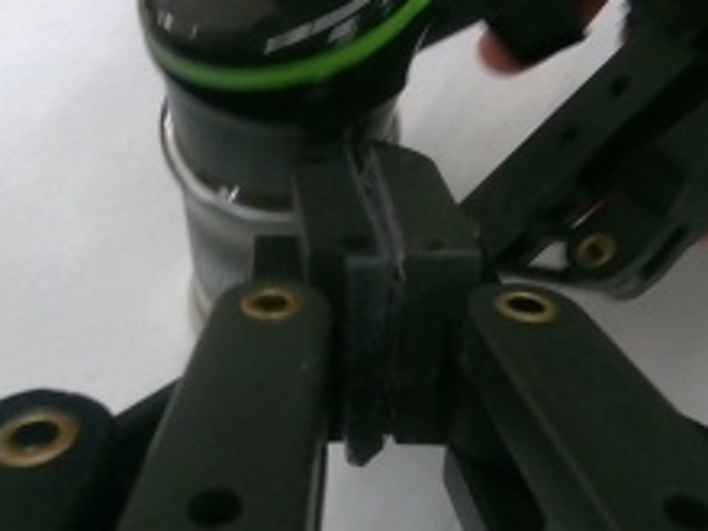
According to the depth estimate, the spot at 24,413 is 6.5 centimeters from the camera.
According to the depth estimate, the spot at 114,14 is 23.3 centimeters from the camera.
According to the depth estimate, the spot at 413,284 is 8.5 centimeters from the camera.
